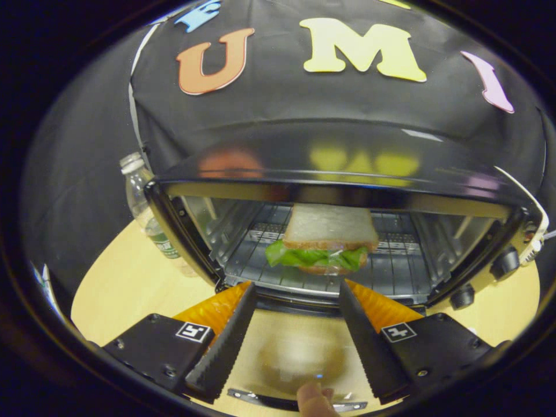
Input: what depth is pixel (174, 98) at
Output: Seen from the camera, pixel (174, 98) lies at a depth of 20.0 in.
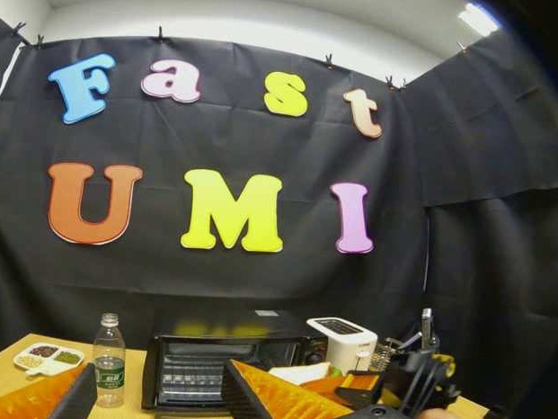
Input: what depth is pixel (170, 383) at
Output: Seen from the camera, pixel (170, 383) lies at a depth of 16.9 in.
